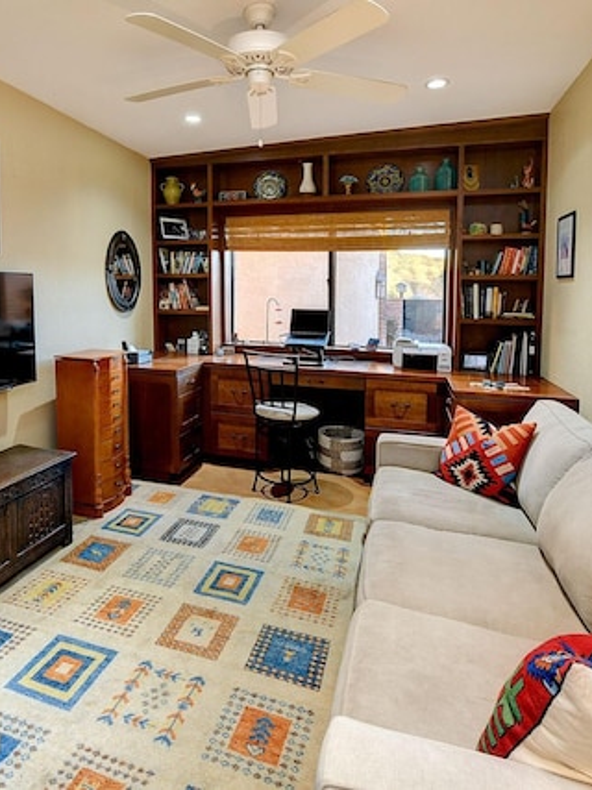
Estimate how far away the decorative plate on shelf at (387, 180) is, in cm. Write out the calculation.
Endpoints: (365, 180), (404, 180)
Real size ~ 29.5 cm
Size in the image = 404 - 365 = 39 px
Focal length ~ 580 px
Depth = focal length * real size / size in the image = 580 * 29.5 / 39 = 438.7 cm
